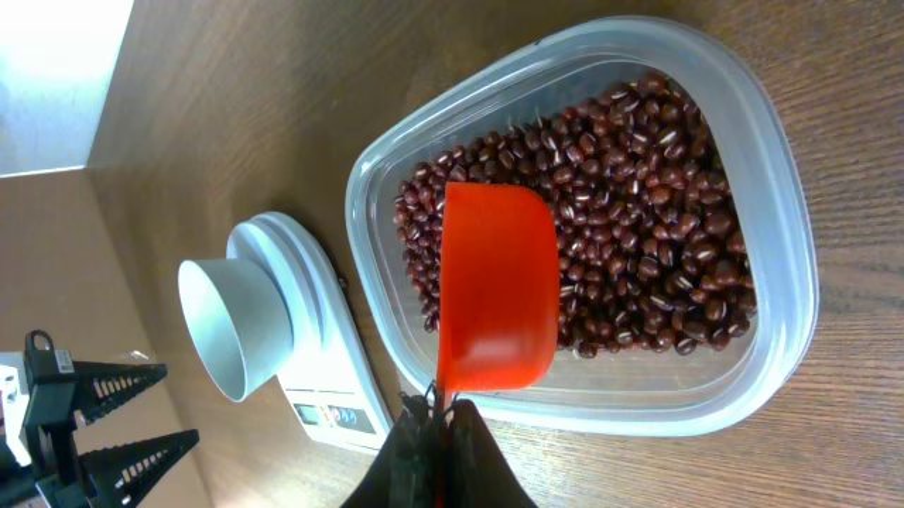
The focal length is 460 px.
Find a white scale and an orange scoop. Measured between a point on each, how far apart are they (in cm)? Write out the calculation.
White scale: at (325, 374), depth ≈ 38.1 cm
Orange scoop: at (500, 253), depth ≈ 10.9 cm
Offset in the image plane ≈ 15.3 cm
Depth offset = 38.1 - 10.9 = 27.2 cm
Distance = √(offset in the image plane² + depth offset²) = √(15.3² + 27.2²) = 31.2 cm
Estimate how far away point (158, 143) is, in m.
0.592
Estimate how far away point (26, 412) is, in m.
0.319
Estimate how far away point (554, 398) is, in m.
0.160
